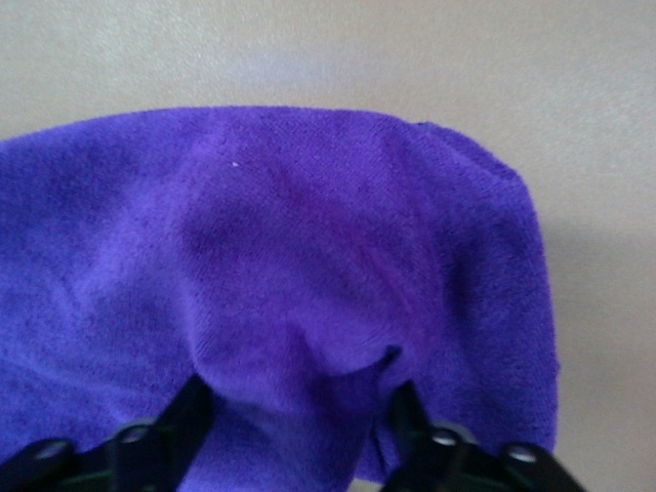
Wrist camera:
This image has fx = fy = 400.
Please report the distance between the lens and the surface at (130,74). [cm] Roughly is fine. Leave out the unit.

13

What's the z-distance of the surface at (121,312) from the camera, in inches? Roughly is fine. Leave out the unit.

5

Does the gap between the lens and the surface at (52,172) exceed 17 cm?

No

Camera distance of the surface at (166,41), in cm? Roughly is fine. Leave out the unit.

13

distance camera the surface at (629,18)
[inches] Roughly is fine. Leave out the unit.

5

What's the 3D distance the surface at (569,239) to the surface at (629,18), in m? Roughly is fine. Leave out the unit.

0.07

